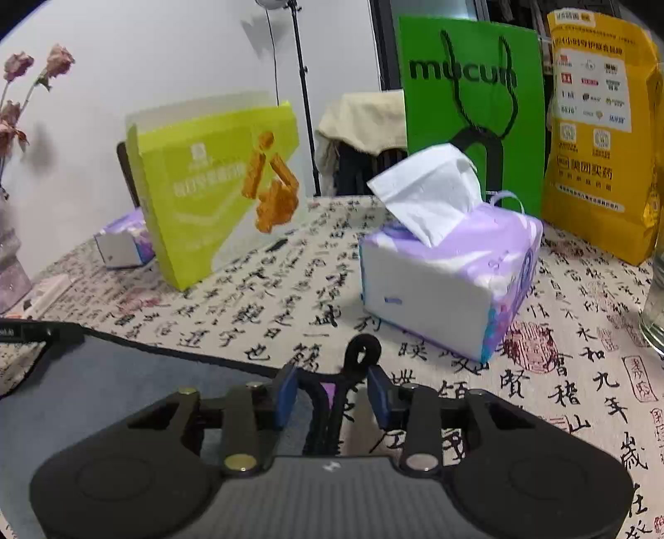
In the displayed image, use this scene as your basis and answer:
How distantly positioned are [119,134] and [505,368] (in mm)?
1055

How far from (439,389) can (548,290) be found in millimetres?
154

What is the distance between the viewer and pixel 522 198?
11.93 inches

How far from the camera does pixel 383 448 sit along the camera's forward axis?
13.7 centimetres

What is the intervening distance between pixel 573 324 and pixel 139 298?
42.1cm

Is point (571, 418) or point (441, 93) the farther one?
point (441, 93)

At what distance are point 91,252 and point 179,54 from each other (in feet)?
2.88

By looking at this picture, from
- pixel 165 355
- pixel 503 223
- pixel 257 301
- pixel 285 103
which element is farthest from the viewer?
pixel 285 103

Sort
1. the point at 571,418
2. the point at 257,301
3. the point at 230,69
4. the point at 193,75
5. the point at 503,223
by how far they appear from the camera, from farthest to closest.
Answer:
the point at 230,69 → the point at 193,75 → the point at 257,301 → the point at 503,223 → the point at 571,418

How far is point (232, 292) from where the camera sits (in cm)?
28.4

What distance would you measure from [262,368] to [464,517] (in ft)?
0.54

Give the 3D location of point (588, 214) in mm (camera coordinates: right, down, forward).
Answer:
(318, -105, 278)

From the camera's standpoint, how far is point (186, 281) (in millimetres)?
300

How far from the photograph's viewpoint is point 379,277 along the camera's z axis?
0.658ft

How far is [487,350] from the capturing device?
0.543 feet

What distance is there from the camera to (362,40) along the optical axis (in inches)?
49.12

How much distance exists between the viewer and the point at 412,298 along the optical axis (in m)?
0.19

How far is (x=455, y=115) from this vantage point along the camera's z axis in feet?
0.91

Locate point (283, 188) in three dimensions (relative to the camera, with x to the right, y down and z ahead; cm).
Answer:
(-6.4, -14.0, 36.9)

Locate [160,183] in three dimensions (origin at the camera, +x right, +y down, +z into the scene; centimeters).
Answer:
(-16.2, -10.8, 24.1)

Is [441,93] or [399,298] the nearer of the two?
[399,298]

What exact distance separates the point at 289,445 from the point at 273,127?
13.29 inches
